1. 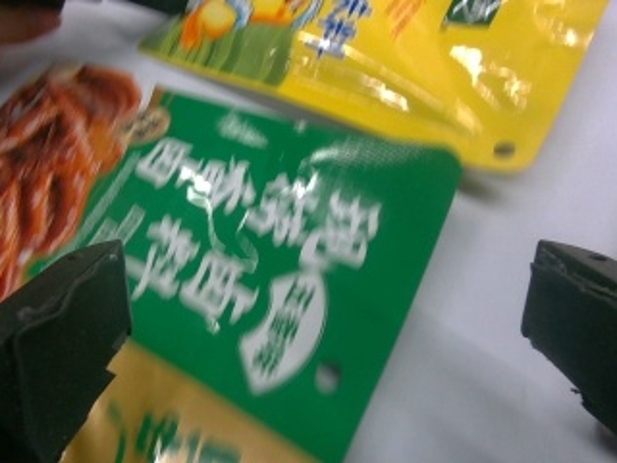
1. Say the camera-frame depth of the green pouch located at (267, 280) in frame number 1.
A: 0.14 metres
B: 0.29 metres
A
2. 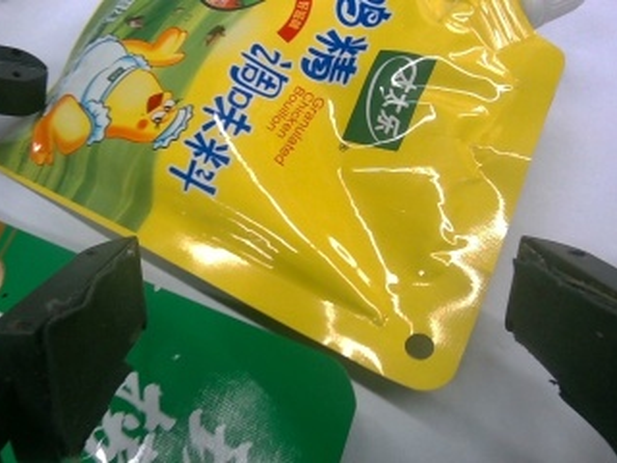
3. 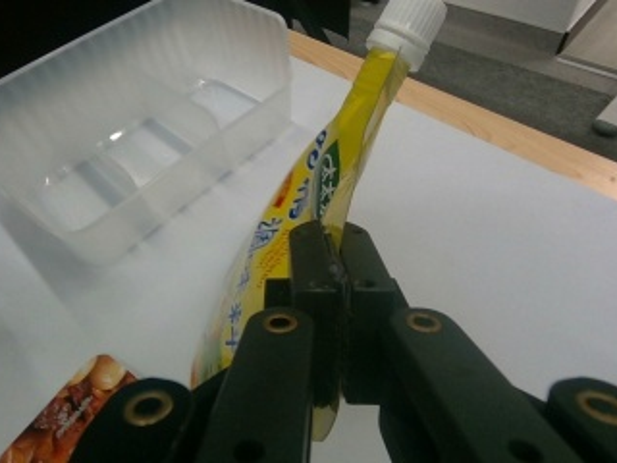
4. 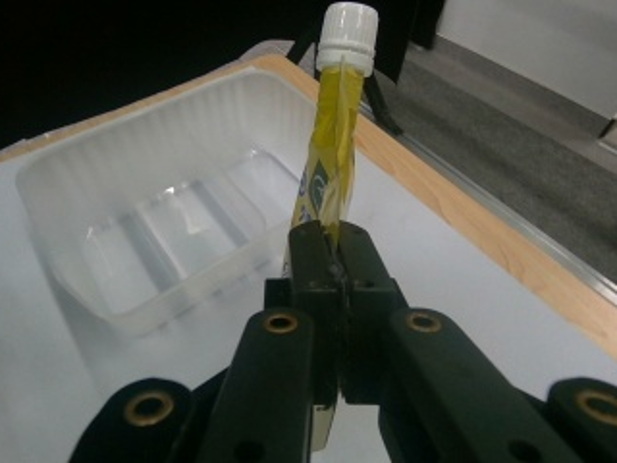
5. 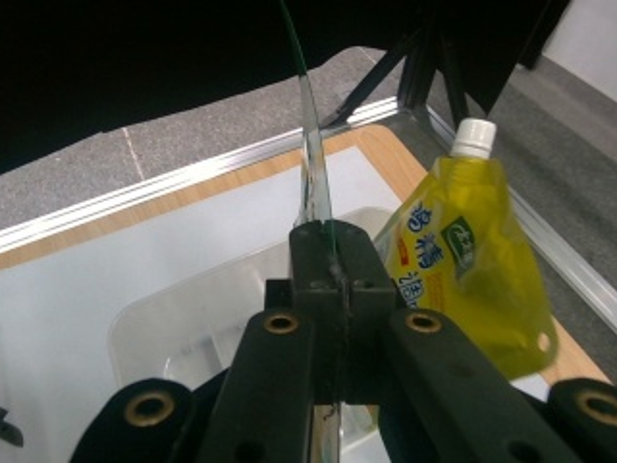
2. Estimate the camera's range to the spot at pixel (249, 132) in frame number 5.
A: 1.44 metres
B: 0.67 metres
A
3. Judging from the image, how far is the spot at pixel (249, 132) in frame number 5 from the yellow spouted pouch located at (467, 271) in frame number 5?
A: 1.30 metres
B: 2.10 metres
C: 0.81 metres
A
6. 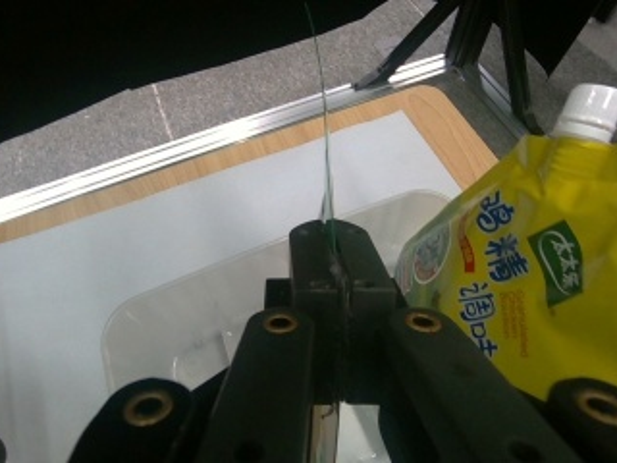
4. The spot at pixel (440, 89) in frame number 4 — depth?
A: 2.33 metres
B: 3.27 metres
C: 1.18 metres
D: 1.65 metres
D
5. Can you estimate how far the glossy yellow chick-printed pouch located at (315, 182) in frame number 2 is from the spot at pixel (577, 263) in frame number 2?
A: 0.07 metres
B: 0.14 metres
A
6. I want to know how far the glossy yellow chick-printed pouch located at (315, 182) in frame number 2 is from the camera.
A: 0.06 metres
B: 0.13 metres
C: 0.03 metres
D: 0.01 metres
B
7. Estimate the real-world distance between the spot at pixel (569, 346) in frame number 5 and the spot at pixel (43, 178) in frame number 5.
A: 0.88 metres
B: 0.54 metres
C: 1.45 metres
C
